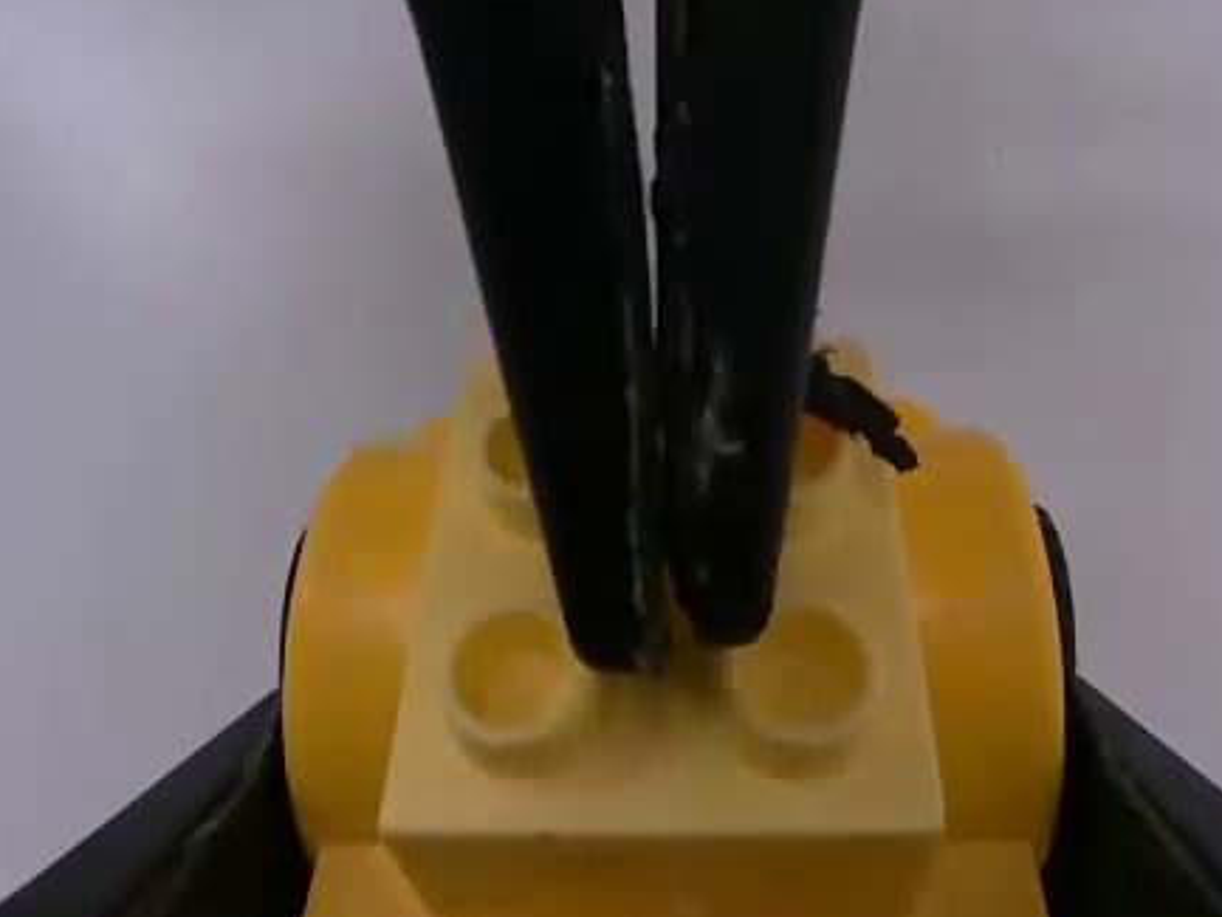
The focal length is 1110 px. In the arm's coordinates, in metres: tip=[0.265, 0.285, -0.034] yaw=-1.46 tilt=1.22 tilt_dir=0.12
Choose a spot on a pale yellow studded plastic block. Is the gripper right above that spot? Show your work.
Pale yellow studded plastic block: pixel (673, 797)
Where the gripper would land: (680, 746)
Gap right in the picture ≈ 0.001 m
Gap up in the picture ≈ -0.016 m
Picture right, in the arm's axes = (cos(yaw), sin(yaw)) = (cos(-1.46), sin(-1.46)) = (0.111, -0.994)
Picture up, in the arm's axes = (-sin(yaw), cos(yaw)) = (0.994, 0.111)
Move = gap right × picture right + gap up × picture up = 0.001 × (0.111, -0.994) + (-0.016) × (0.994, 0.111) = (-0.016, -0.003) m
Goal = tip + move = (0.265, 0.285) + (-0.016, -0.003) = (0.249, 0.282) m
Distance to move = √((-0.016)² + (-0.003)²) = 0.016 m
Lined up (within 0.02 m)? 0.016 < 0.02, so yes
